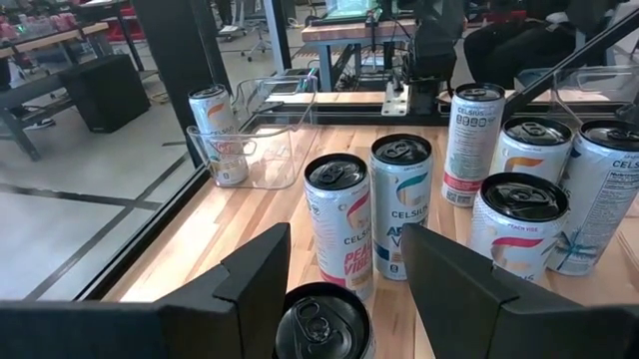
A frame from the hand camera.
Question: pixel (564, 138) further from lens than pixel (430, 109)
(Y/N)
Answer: N.

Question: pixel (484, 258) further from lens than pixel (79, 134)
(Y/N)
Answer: N.

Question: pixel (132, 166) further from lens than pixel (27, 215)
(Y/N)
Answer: Y.

